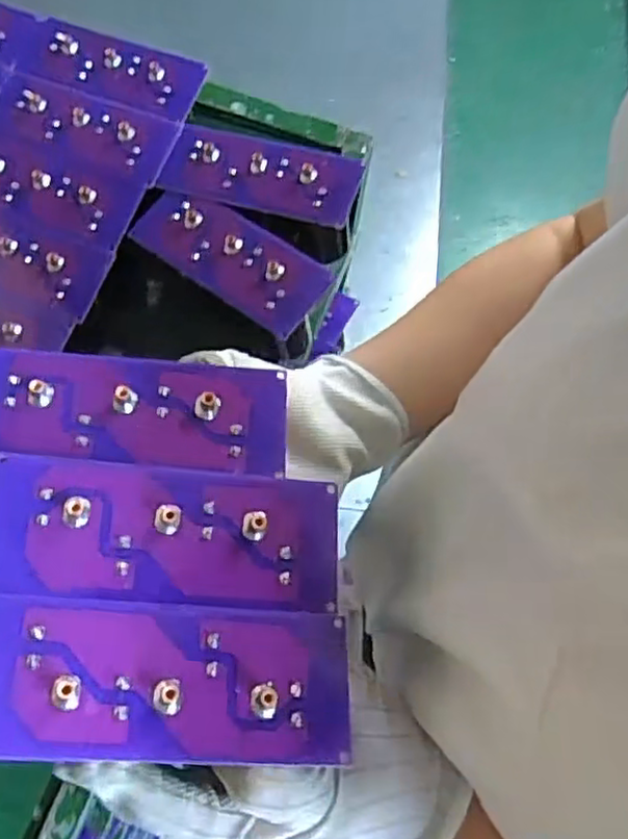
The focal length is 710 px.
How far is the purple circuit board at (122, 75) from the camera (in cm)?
51.6
